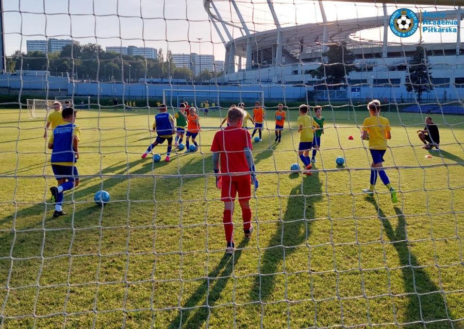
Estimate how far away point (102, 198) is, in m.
5.373
